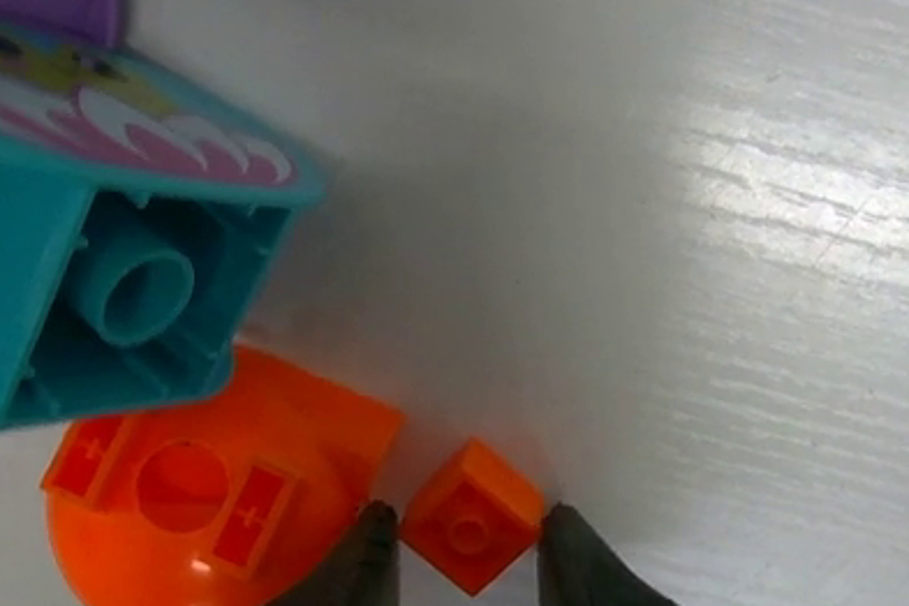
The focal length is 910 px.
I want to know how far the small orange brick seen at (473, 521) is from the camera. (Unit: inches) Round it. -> 5
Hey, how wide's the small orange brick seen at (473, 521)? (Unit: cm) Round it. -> 2
